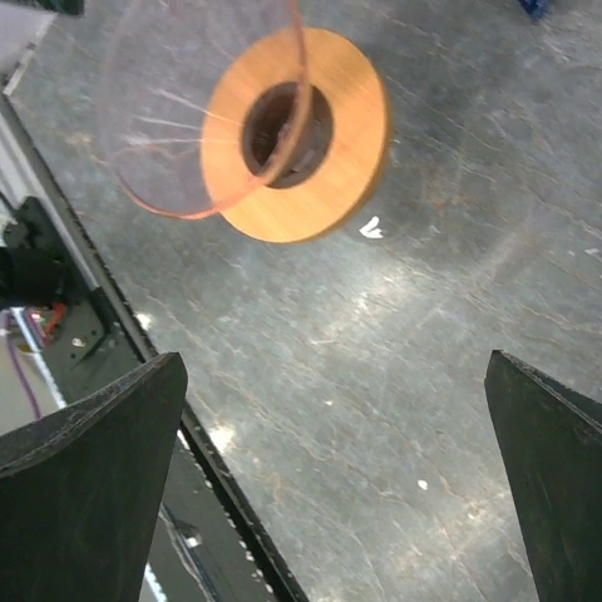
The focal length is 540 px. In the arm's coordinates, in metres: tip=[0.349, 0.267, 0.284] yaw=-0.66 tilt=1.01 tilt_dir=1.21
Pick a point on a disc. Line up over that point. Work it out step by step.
Disc: pixel (315, 193)
Going straight down, the gripper lands at: (497, 343)
Gap right in the picture ≈ -0.071 m
Gap up in the picture ≈ 0.084 m
Picture right, in the arm's axes = (cos(yaw), sin(yaw)) = (cos(-0.66), sin(-0.66)) = (0.790, -0.613)
Picture up, in the arm's axes = (-sin(yaw), cos(yaw)) = (0.613, 0.790)
Move = gap right × picture right + gap up × picture up = -0.071 × (0.790, -0.613) + 0.084 × (0.613, 0.790) = (-0.005, 0.110) m
Goal = tip + move = (0.349, 0.267) + (-0.005, 0.110) = (0.344, 0.377) m
Length of the move = √((-0.005)² + 0.110²) = 0.110 m
Lined up before moving (within 0.02 m)? 0.110 ≥ 0.02, so no
